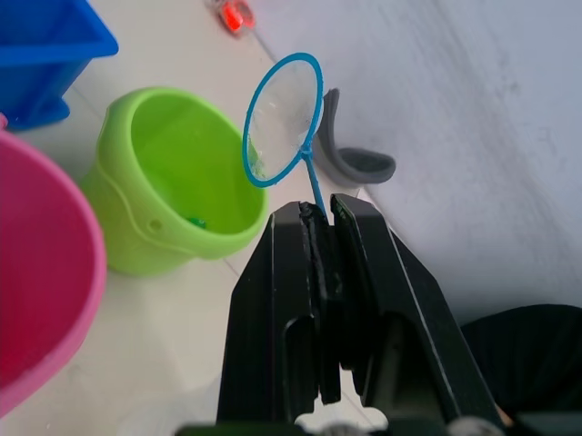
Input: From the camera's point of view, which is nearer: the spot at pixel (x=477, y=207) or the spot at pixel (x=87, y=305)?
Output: The spot at pixel (x=87, y=305)
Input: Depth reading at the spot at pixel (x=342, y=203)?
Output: 0.079 m
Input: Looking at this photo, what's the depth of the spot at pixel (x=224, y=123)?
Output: 0.260 m
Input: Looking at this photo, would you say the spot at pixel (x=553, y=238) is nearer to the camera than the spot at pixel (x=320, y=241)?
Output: No
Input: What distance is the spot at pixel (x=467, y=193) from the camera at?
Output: 0.695 m
